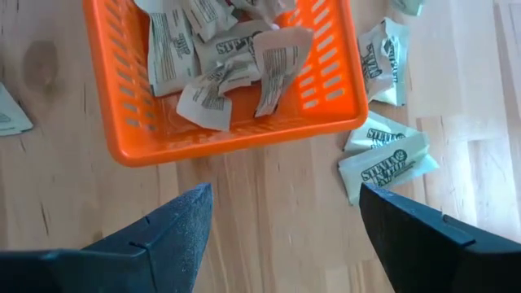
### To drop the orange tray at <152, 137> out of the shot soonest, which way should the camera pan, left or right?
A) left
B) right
B

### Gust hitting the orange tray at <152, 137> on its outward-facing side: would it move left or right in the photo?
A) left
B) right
B

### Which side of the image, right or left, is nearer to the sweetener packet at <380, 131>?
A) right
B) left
A

